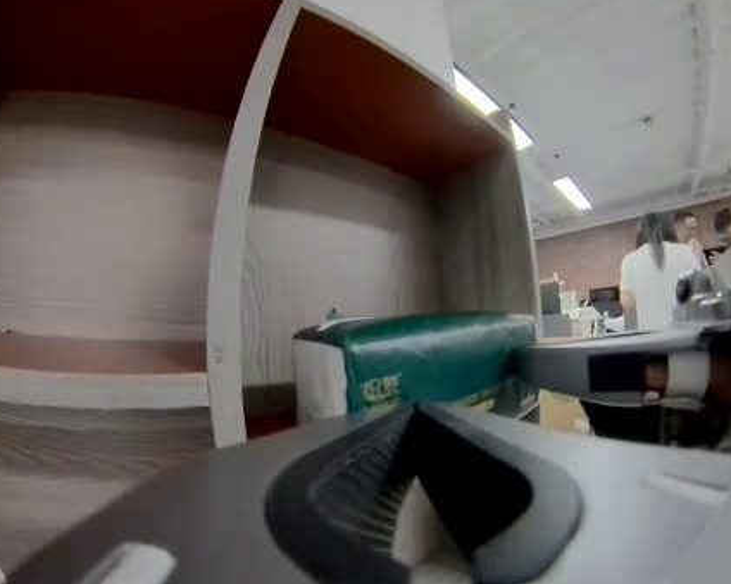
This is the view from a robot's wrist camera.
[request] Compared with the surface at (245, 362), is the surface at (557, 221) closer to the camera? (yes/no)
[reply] no
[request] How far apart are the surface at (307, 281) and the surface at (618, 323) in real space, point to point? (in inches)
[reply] 95.1 inches
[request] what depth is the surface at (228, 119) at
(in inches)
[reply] 8.4 inches
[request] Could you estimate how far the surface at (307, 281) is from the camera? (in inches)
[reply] 9.5 inches
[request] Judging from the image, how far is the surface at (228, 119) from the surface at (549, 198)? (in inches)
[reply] 171.7 inches
